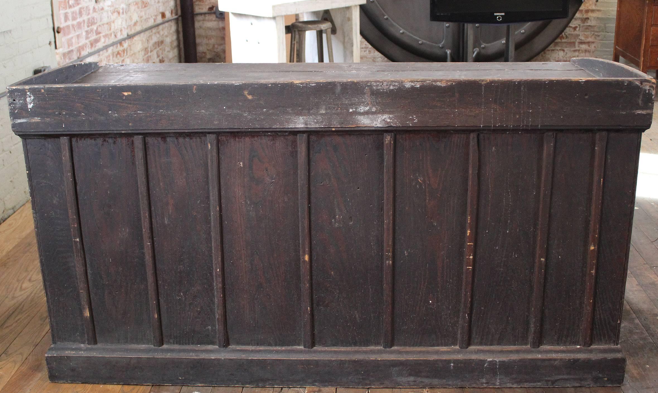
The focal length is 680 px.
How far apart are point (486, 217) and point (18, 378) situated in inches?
57.9

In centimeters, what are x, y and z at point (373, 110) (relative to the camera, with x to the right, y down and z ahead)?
(12, -22, 177)

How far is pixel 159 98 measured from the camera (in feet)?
5.86

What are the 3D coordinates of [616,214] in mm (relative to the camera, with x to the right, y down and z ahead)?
(780, 48, 1832)

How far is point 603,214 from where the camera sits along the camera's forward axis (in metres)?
1.83

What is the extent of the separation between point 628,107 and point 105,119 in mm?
1367

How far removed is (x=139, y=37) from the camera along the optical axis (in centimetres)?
564

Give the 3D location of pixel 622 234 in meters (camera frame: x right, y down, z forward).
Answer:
(0.81, 0.10, 1.85)

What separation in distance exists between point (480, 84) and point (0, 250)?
231 cm

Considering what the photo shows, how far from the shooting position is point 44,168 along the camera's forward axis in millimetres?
1871

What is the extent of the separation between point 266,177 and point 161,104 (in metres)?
0.34

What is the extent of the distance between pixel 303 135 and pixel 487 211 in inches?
21.4

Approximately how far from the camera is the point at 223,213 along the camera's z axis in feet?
6.21

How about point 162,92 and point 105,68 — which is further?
point 105,68

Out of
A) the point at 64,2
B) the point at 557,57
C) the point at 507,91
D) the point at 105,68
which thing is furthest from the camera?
the point at 557,57

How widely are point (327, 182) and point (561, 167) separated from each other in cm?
63

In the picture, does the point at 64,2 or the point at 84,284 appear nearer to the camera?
the point at 84,284

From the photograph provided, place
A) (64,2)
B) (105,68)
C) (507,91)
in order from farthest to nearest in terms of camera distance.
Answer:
(64,2) → (105,68) → (507,91)

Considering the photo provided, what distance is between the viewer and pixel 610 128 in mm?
1757

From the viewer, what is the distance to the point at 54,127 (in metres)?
1.81

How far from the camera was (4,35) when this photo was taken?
3.35 m

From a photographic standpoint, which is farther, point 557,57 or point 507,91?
point 557,57

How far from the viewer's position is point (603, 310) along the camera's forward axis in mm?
1915
